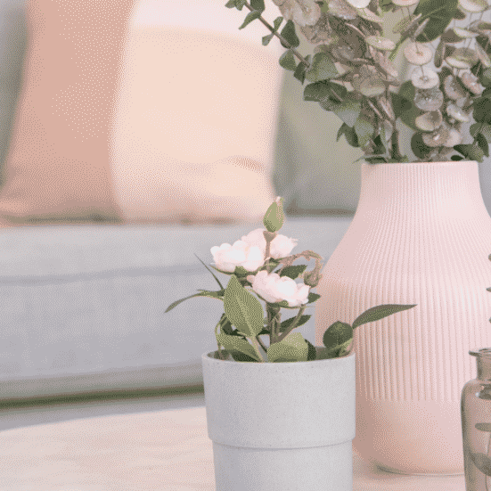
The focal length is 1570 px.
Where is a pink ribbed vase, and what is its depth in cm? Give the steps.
Location: (445, 320)
Edge pixels: (415, 473), (427, 164)
Apparent size = sqrt((427 - 415)^2 + (473 - 164)^2) = 309 px
Physical size ≈ 24.0 cm
Depth = focal length * physical size / apparent size = 1570 * 24.0 / 309 = 121.9 cm
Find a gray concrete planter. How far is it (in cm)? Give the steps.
Location: (281, 430)
Edge pixels: (204, 382), (352, 472)
Apparent size = sqrt((352 - 204)^2 + (472 - 382)^2) = 173 px
Physical size ≈ 12.4 cm
Depth = focal length * physical size / apparent size = 1570 * 12.4 / 173 = 112.5 cm
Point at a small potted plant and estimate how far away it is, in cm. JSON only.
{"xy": [277, 376], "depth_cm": 111.8}
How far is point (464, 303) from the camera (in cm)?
120.2
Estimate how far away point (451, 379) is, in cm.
119.8
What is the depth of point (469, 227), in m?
1.246
